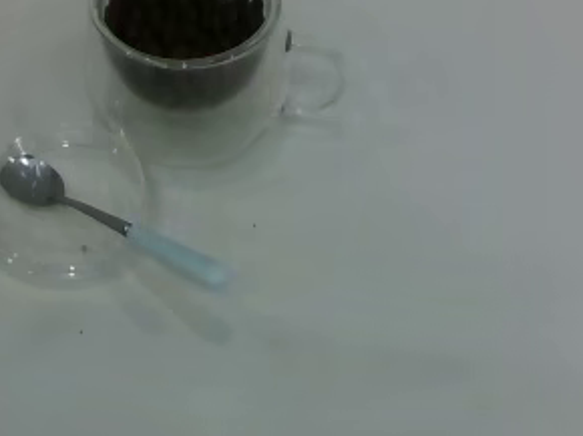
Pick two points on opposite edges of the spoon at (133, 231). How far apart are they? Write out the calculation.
Actual size ~ 12.6 cm
Endpoints: (0, 165), (228, 279)
Size in the image = sqrt((228 - 0)**2 + (279 - 165)**2) = 255 px
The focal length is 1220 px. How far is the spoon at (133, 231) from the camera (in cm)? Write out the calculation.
Depth = focal length * actual size / size in the image = 1220 * 12.6 / 255 = 60.3 cm
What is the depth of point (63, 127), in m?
0.61
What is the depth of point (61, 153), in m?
0.60
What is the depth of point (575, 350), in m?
0.55
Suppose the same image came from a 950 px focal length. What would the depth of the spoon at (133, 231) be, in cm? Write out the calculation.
Depth = focal length * actual size / size in the image = 950 * 12.6 / 255 = 46.9 cm
